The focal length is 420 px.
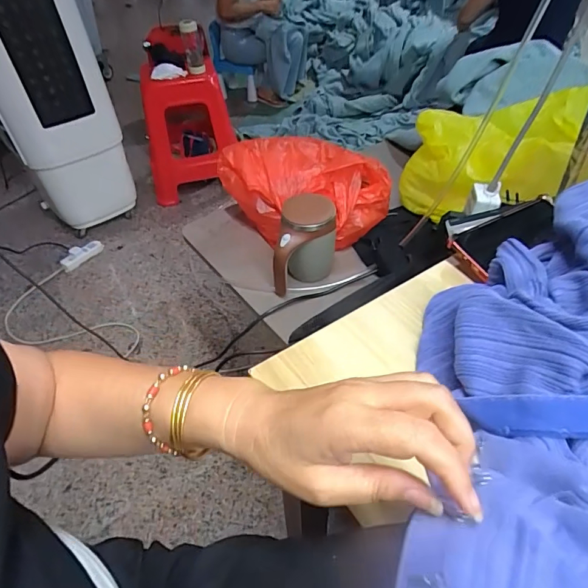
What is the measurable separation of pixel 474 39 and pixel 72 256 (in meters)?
2.113

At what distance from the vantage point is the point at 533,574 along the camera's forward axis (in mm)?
182

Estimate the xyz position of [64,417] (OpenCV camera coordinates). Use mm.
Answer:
(-165, 89, 306)

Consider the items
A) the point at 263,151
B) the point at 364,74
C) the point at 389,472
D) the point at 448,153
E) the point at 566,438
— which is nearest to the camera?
the point at 389,472

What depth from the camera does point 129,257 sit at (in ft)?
5.422

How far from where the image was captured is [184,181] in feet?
6.105

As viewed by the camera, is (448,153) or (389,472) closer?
(389,472)

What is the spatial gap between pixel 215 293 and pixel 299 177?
753 millimetres

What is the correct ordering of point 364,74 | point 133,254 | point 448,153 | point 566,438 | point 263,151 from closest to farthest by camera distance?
point 566,438, point 448,153, point 263,151, point 133,254, point 364,74

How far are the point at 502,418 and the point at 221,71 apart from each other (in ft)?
9.124

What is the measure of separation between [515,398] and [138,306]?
136.2 cm

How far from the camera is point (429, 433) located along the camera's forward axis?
205mm

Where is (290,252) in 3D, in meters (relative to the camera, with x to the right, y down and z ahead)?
(-0.005, -0.066, 0.677)

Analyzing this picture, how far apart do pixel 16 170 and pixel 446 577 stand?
7.542ft

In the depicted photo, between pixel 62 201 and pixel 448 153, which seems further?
pixel 62 201

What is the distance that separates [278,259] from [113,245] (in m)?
1.244

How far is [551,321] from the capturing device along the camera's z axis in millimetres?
334

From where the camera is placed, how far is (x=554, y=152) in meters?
0.667

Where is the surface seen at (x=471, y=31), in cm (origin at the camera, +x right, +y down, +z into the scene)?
(86.1, -127.1, 205.4)

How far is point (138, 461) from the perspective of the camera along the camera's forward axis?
1075mm

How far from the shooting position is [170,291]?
1509 millimetres

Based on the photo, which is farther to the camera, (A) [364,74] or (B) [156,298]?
(A) [364,74]

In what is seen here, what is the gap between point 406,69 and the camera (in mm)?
2365
